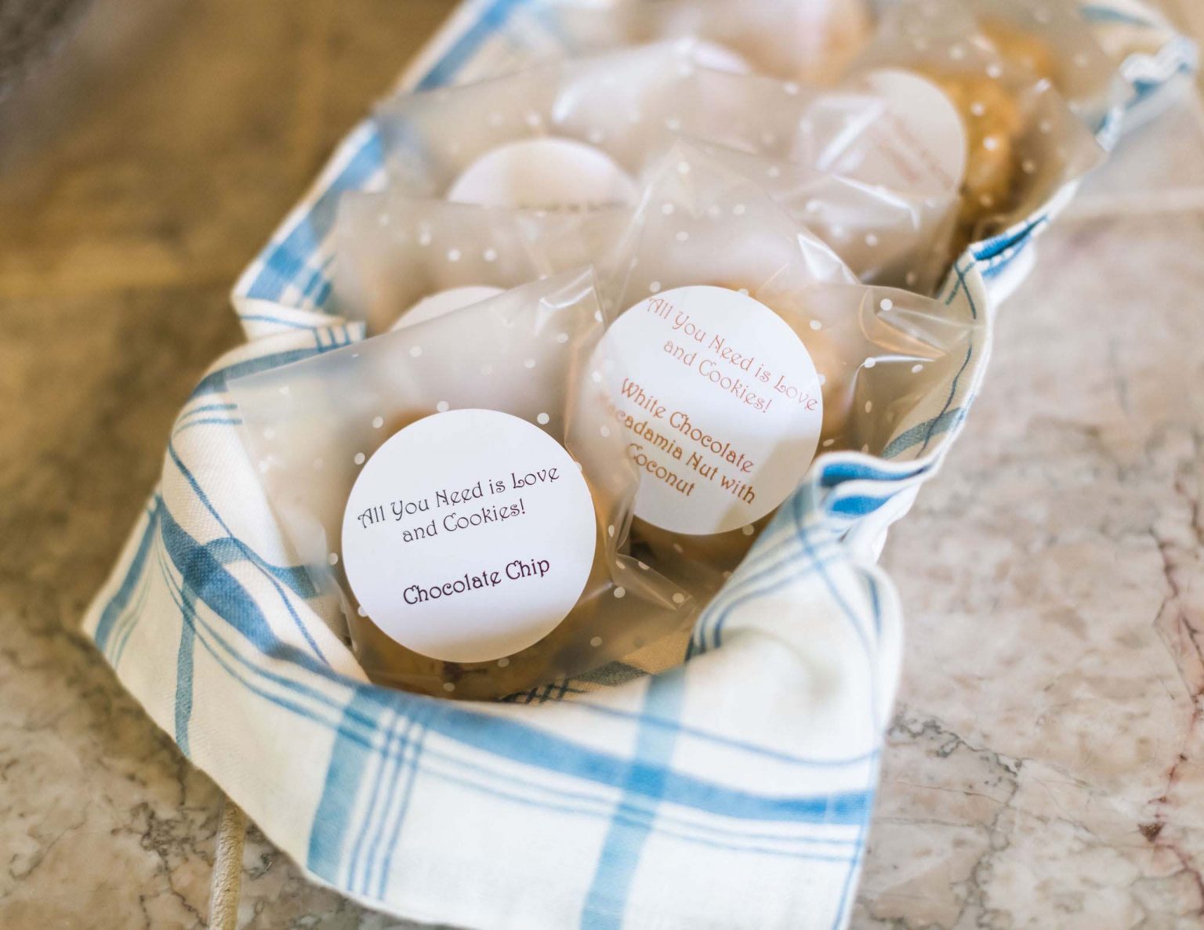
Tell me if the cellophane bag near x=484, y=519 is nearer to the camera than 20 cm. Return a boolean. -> False
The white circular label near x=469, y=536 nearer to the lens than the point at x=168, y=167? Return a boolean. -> True
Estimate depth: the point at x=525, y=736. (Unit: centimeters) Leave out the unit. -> 30.1
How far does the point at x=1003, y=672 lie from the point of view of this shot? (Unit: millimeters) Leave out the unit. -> 368
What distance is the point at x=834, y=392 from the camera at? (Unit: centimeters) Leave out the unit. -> 36.0
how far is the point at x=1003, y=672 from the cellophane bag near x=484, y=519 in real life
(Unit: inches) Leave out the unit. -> 5.7
